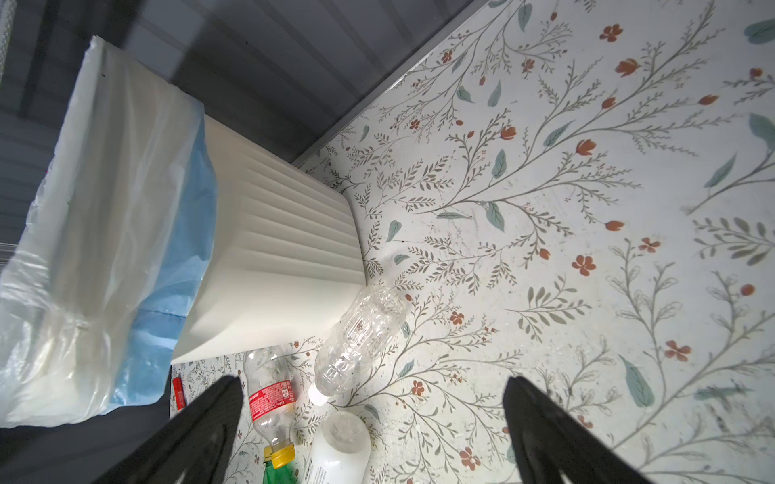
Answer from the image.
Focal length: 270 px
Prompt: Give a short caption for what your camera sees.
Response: Plastic bottles beside a lined white bin

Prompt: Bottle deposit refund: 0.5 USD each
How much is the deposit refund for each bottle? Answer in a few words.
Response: 0.5 USD

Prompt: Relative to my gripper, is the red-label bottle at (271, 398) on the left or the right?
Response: left

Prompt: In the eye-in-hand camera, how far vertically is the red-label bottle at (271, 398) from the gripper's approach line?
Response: down by 27.9 cm

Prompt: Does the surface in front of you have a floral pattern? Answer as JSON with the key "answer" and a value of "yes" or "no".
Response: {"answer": "yes"}

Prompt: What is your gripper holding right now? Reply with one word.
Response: Nothing

